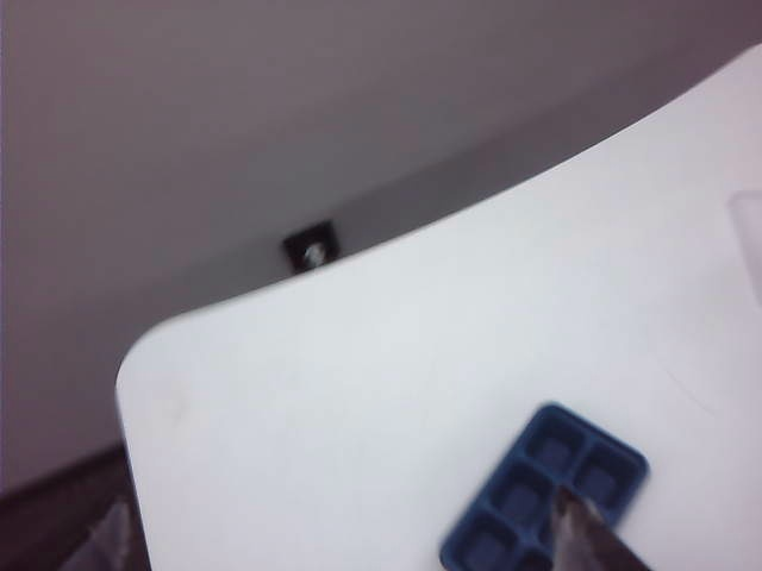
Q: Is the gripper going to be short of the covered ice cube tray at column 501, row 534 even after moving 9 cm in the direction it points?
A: Yes
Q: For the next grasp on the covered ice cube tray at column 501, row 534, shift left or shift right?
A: Should be right.
